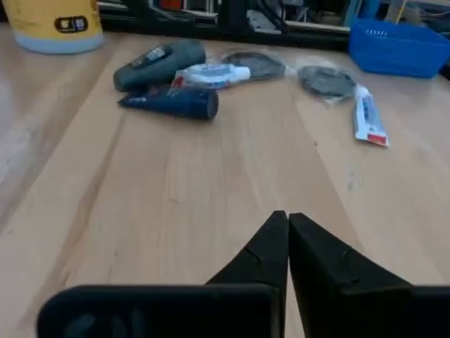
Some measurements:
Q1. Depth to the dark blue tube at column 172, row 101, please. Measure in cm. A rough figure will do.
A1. 31 centimeters

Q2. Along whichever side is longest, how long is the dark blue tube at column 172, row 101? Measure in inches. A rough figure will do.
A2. 4 inches

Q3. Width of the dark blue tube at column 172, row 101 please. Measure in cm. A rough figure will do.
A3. 3 centimeters

